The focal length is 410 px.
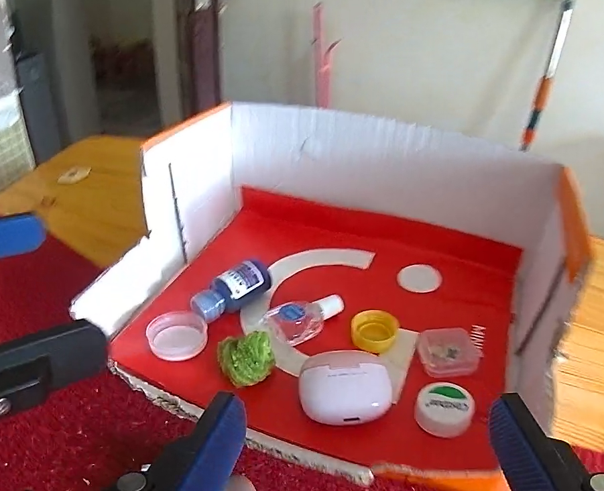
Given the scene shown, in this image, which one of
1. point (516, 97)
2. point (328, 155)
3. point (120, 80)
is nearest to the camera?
point (328, 155)

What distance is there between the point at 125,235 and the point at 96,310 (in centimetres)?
15.5

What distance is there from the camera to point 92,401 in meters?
0.236

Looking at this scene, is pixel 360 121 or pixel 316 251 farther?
pixel 316 251

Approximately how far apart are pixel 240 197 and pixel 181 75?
1.433 m

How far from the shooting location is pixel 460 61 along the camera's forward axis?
113.1cm

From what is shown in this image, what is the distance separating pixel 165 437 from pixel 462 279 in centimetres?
24.7

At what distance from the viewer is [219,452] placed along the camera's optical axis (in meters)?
0.091

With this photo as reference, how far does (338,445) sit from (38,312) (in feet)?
0.905

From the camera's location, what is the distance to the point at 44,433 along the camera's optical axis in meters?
0.215

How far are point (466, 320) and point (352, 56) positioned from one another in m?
1.230

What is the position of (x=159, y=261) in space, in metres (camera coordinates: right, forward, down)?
(-0.113, 0.317, 0.010)

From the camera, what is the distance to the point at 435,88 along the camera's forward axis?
121.9 centimetres

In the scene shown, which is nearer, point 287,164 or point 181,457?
point 181,457

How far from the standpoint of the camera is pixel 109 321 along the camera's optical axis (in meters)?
0.270

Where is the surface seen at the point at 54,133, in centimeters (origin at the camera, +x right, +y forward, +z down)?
(-165.9, 233.9, -76.9)

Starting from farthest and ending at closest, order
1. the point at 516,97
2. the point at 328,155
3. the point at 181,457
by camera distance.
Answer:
the point at 516,97, the point at 328,155, the point at 181,457

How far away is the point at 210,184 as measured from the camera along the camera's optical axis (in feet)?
1.163

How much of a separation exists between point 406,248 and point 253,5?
4.528 ft

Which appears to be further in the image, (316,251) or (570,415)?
(316,251)

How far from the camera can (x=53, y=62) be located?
208.1cm

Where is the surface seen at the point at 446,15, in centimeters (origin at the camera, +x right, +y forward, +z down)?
(40.6, 107.1, -71.3)

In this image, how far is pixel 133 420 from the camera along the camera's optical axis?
0.740 feet
